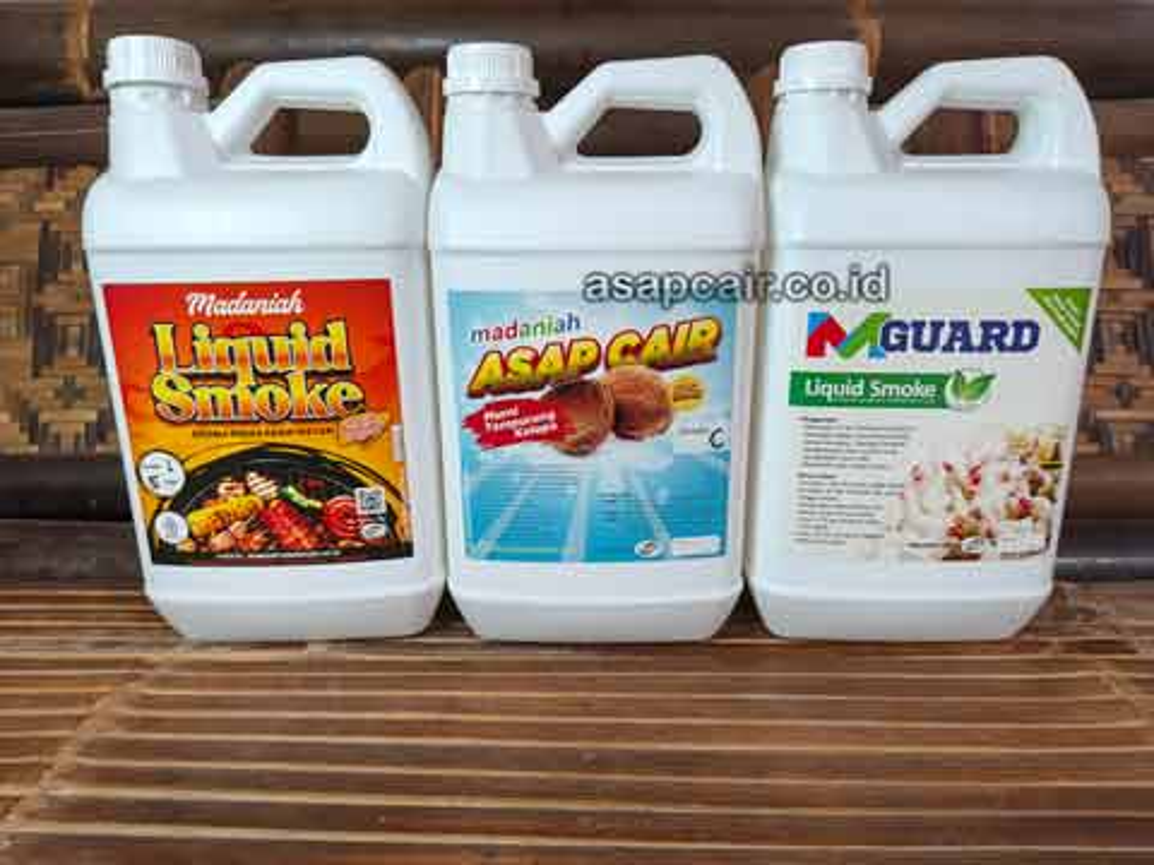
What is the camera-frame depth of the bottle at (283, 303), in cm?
43.6
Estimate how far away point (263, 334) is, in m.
0.372
